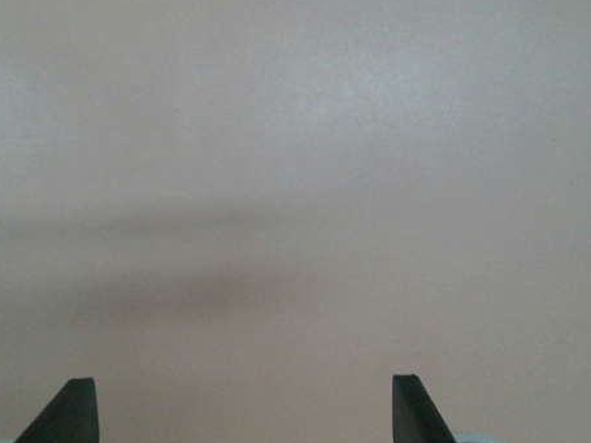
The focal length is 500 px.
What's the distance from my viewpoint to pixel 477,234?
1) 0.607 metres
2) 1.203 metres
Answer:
1) 0.607 metres
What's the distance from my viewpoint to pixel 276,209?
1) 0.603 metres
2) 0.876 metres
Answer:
1) 0.603 metres
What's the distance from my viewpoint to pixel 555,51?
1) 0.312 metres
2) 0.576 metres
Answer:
2) 0.576 metres
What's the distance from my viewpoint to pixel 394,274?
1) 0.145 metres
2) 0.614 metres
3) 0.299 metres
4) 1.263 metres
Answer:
2) 0.614 metres
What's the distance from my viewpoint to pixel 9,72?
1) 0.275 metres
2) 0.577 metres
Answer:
2) 0.577 metres
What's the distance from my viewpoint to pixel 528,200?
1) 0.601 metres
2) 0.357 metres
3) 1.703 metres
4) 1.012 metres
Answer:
1) 0.601 metres
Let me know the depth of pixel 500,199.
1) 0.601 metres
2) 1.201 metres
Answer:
1) 0.601 metres
